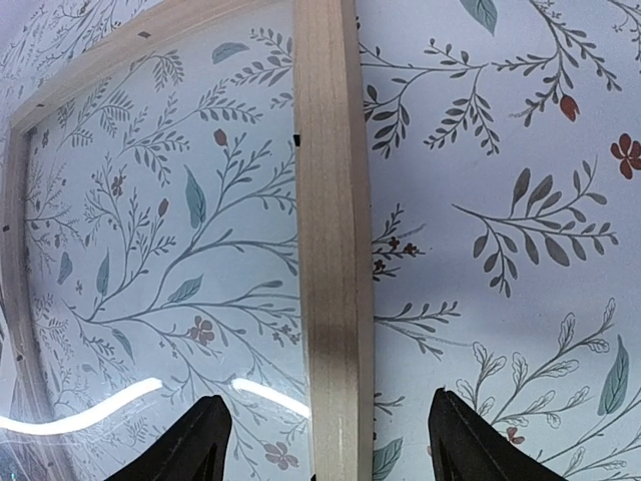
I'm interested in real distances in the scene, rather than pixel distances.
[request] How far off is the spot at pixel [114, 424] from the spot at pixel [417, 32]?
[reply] 31.0 cm
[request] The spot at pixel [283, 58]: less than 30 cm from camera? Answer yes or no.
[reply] Yes
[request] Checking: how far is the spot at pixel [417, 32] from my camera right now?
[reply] 12.2 cm
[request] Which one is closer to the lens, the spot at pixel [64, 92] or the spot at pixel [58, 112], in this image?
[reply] The spot at pixel [64, 92]
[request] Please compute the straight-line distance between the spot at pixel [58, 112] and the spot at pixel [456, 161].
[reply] 30.8 cm
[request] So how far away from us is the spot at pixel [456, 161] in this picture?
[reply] 11.9 cm
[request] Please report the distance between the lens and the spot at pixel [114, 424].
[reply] 19.9 cm
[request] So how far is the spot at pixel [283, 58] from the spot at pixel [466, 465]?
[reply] 16.7 cm
